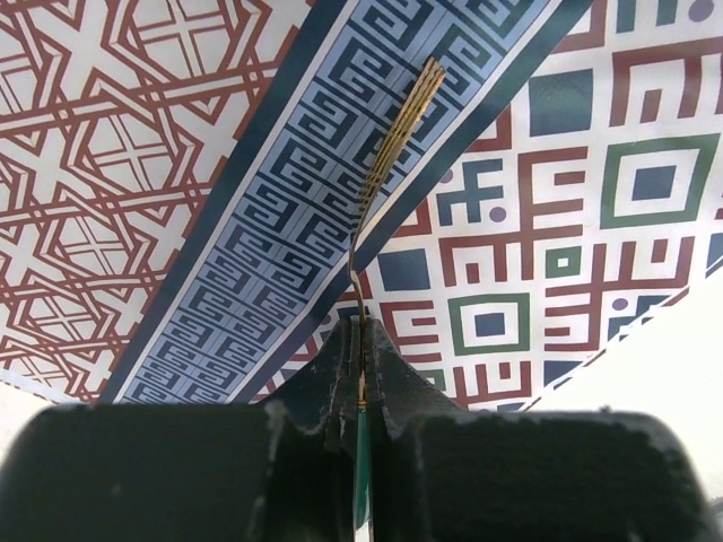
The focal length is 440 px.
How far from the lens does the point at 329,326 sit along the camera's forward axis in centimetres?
15.0

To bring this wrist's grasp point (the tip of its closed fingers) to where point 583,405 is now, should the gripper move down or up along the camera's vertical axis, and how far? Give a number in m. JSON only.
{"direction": "down", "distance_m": 0.031}

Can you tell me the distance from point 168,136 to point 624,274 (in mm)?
137

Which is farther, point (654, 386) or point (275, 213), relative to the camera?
point (654, 386)

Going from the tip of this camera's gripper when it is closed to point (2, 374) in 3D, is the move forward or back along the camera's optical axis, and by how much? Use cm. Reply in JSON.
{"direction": "forward", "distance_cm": 2.8}

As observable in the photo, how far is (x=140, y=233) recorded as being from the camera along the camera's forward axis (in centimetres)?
13.6

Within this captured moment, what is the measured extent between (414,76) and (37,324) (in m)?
0.157

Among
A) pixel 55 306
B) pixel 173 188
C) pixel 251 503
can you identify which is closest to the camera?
pixel 251 503

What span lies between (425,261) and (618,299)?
62mm

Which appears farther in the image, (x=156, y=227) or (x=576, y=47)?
(x=156, y=227)

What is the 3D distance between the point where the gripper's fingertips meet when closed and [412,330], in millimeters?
17

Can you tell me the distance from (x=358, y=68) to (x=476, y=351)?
98mm

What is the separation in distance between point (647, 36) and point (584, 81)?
0.015 metres

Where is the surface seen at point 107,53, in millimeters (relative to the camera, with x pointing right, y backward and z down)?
(-63, -109, -55)

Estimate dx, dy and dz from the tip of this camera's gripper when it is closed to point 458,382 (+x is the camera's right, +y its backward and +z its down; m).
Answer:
(0.035, -0.011, 0.021)

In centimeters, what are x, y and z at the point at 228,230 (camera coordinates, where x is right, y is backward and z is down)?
(-4.0, -13.3, -1.3)

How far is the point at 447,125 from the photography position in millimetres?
112

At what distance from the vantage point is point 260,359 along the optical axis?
0.163 metres

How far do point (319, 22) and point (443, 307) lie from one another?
0.088 meters

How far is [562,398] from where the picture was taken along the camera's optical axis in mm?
162

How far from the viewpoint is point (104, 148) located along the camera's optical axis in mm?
122

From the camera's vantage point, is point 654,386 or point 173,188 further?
point 654,386

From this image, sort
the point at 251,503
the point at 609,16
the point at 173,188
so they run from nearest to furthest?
the point at 251,503 < the point at 609,16 < the point at 173,188

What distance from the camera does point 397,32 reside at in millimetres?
101

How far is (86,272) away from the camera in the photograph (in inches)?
5.80

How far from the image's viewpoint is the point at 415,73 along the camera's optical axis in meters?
0.106

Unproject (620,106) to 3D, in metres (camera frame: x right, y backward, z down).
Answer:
(0.063, -0.107, -0.041)
